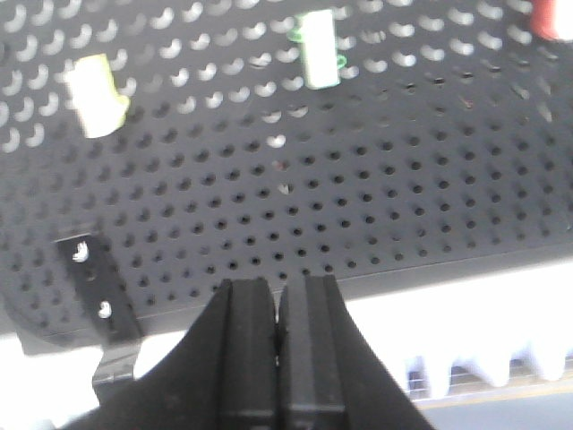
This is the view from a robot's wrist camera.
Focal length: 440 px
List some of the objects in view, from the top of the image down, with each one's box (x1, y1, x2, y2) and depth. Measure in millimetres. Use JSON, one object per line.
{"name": "black perforated metal panel", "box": [0, 0, 573, 336], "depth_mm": 267}
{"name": "light green plastic clip", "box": [288, 9, 346, 90], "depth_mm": 229}
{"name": "yellow plastic clip", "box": [66, 54, 130, 138], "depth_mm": 242}
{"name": "black metal bracket", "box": [57, 235, 141, 403], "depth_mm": 300}
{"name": "black metal bracket", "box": [67, 277, 432, 430], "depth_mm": 79}

